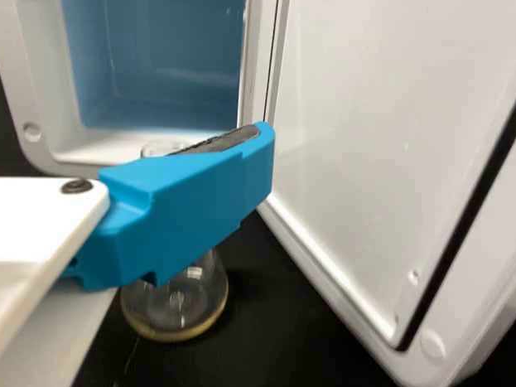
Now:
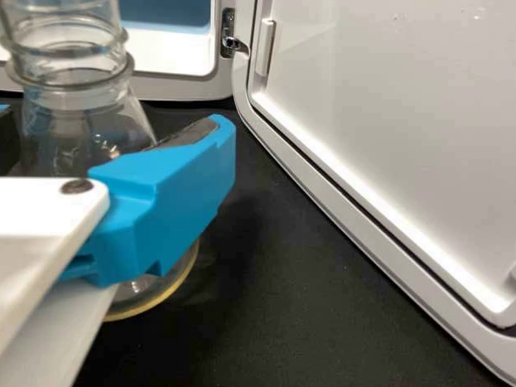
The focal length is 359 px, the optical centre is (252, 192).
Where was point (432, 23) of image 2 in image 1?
[346, 174]
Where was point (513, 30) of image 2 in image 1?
[377, 186]
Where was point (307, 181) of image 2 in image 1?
[292, 254]
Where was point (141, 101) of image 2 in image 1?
hidden
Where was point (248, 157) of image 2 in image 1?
[256, 235]
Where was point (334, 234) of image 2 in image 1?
[307, 292]
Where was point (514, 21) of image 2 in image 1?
[377, 182]
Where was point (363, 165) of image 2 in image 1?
[323, 247]
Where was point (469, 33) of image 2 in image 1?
[361, 183]
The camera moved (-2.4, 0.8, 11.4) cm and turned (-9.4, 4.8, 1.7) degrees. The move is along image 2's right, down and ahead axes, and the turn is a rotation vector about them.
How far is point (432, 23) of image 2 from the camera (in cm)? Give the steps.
Match in image 1: (346, 174)
Lens distortion: small
Without the rotation = (346, 174) rotated by (9.4, -4.8, -1.7) degrees = (315, 112)
Shift in x = 315 - 432 = -117 px
Pixels from centre = 315 - 252 = 63 px
Depth = (focal length * move right - pixels from centre * move ahead) / shift = (359 * (-2.4) - 63 * 11.4) / (-117) = (-861.6 - 718.2) / (-117) = -1579.8 / (-117) = 13.5 cm
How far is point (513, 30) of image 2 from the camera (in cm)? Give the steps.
Match in image 1: (377, 186)
Lens distortion: small
Without the rotation = (377, 186) rotated by (9.4, -4.8, -1.7) degrees = (345, 124)
Shift in x = 345 - 513 = -168 px
Pixels from centre = 345 - 252 = 93 px
Depth = (focal length * move right - pixels from centre * move ahead) / shift = (359 * (-2.4) - 93 * 11.4) / (-168) = (-861.6 - 1060.2) / (-168) = -1921.8 / (-168) = 11.4 cm
